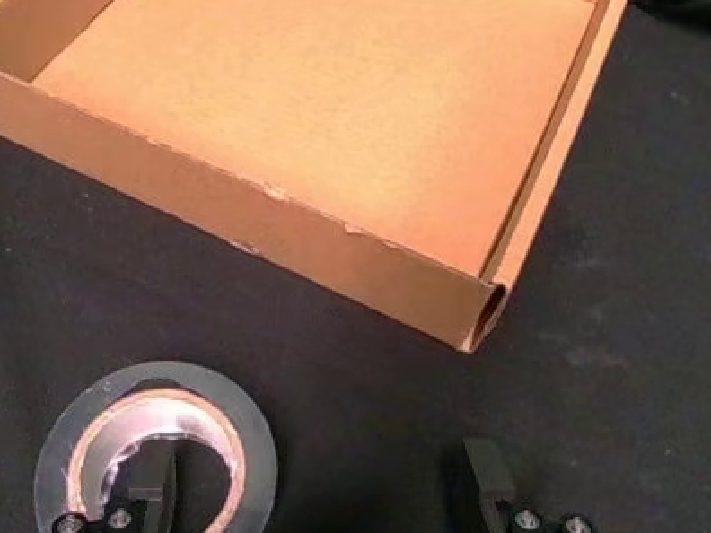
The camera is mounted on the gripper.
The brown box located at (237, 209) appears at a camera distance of 0.218 m.
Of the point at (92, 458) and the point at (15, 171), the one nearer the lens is the point at (92, 458).
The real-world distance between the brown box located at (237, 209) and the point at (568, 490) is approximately 0.126 m.
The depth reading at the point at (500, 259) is 0.207 m.
